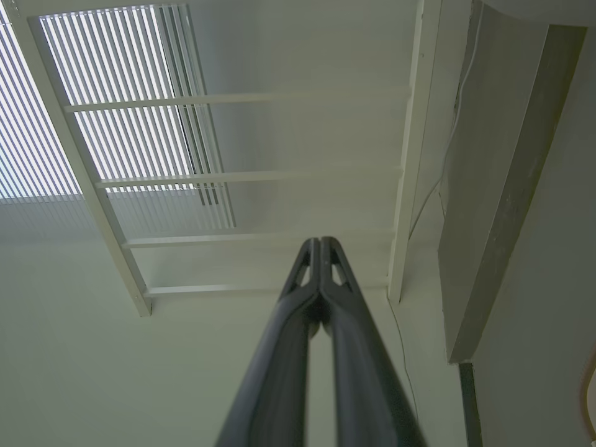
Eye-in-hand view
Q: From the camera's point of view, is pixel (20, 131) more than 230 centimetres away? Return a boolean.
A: False
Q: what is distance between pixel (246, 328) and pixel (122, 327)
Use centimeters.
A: 42.0
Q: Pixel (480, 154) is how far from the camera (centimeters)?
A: 70.8
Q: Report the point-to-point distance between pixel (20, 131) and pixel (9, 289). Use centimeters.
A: 57.1
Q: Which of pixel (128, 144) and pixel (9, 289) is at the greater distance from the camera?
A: pixel (9, 289)
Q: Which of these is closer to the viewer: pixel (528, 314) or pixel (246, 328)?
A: pixel (528, 314)
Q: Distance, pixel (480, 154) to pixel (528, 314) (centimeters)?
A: 38.3
